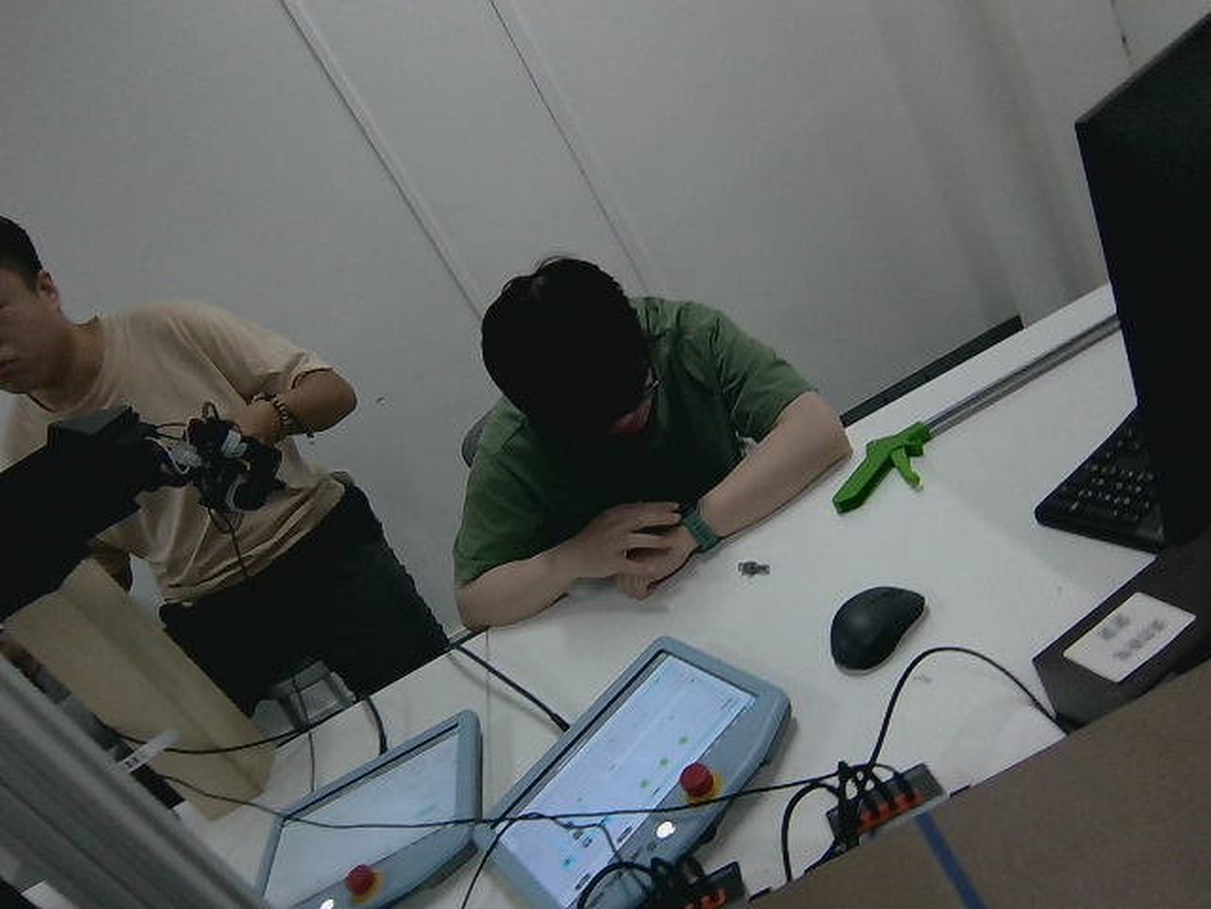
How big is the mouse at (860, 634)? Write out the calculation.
Real size: about 10.2 cm
Edges: (834, 661), (907, 589)
Size in pixels = sqrt((907 - 834)^2 + (661 - 589)^2) = 103 px
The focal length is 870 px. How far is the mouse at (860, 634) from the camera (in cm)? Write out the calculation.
Depth = focal length * real size / size in pixels = 870 * 10.2 / 103 = 86.2 cm
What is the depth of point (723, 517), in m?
1.129
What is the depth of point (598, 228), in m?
2.288
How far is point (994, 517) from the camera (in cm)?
92.7
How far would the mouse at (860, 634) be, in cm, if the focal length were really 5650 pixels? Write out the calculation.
Depth = focal length * real size / size in pixels = 5650 * 10.2 / 103 = 559.5 cm
